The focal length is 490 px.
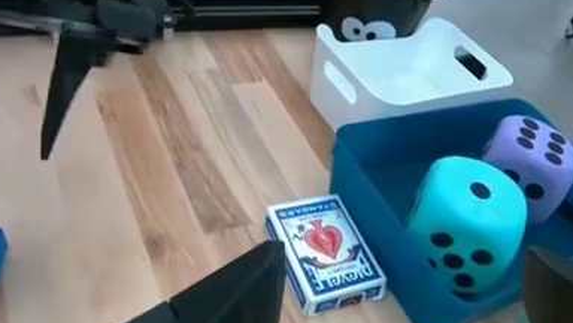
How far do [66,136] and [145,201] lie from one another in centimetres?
9.7

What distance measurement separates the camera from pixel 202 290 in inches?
3.22

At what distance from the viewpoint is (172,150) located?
45.4 centimetres

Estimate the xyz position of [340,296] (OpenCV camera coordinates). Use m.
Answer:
(0.040, 0.099, 0.350)

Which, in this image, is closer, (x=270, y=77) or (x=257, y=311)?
(x=257, y=311)

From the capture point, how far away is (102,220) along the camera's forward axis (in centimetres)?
38.6

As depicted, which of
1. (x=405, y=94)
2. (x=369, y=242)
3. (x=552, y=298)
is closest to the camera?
(x=552, y=298)

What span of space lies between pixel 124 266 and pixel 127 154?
114mm

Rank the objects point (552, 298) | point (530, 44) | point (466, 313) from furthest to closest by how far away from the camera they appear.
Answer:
point (530, 44) → point (466, 313) → point (552, 298)

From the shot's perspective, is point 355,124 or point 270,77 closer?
point 355,124

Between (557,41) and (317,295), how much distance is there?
3.420 m

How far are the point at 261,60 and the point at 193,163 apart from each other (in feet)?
0.643

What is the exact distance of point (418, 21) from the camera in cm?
57.9

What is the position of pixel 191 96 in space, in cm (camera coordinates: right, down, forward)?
(-9.3, -6.5, 51.5)

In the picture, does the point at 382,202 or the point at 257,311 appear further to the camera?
the point at 382,202

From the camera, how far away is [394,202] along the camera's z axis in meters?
0.453

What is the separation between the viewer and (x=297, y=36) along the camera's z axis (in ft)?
2.122

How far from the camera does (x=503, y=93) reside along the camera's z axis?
1.629ft

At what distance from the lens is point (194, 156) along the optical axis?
45.5cm

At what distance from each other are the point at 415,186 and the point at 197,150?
0.690ft

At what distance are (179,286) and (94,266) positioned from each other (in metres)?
0.059

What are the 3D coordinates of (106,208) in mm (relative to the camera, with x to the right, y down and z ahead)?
(-136, 37, 395)

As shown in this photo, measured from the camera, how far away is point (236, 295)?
0.079 m
